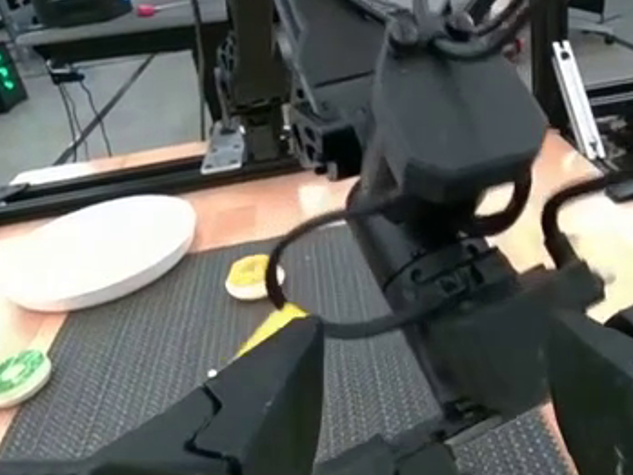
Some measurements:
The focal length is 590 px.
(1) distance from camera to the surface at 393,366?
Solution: 41.4cm
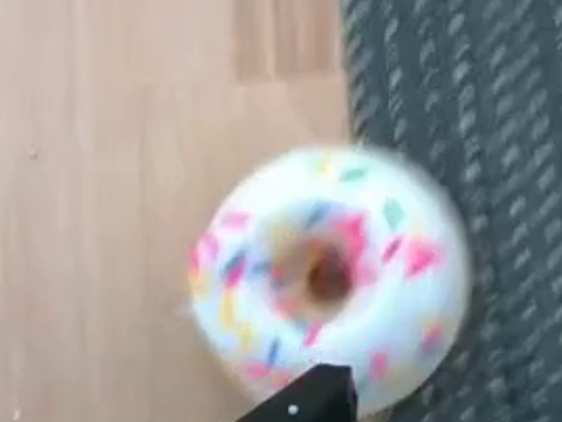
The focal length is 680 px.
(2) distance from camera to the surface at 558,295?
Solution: 12.1cm
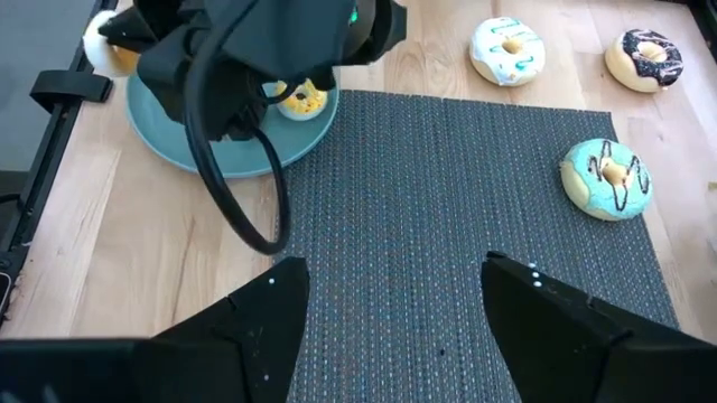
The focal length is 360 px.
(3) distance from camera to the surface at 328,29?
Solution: 14.9cm
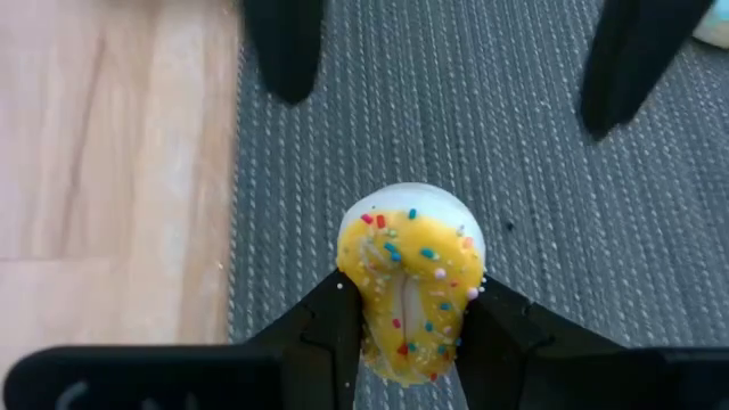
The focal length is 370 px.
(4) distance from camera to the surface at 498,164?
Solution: 19.5cm
